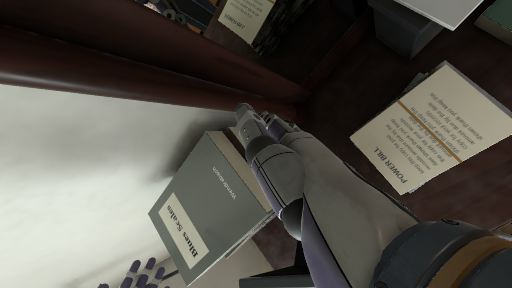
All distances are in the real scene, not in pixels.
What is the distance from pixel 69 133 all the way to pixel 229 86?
207 mm

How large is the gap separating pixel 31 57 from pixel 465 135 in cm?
46.9

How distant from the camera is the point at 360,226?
0.070 metres

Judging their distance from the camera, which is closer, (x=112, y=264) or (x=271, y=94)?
(x=271, y=94)

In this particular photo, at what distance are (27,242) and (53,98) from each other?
0.313 metres

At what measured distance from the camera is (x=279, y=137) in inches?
5.96

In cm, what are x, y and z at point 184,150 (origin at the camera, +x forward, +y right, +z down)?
(46.4, -15.5, 1.4)

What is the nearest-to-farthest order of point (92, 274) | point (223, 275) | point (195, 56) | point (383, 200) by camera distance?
point (383, 200), point (195, 56), point (92, 274), point (223, 275)

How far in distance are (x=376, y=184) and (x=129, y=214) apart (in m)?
0.585

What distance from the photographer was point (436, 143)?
1.069 ft

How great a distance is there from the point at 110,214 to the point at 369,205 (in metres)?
0.548

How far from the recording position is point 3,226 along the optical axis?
30.6 cm

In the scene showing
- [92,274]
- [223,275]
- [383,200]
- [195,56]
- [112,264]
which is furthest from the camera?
[223,275]

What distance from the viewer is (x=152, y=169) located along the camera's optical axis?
0.440 metres

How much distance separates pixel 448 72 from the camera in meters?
0.314

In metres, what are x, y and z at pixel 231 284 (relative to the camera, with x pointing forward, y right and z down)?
(1.330, -0.152, 0.874)

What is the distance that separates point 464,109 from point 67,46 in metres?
0.454

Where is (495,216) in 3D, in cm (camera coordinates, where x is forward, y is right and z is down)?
(37.8, 42.4, 12.8)

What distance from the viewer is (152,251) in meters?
0.908

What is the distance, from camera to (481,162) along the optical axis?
0.384 m

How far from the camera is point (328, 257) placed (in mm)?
71

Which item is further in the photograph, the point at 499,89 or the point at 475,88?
the point at 499,89
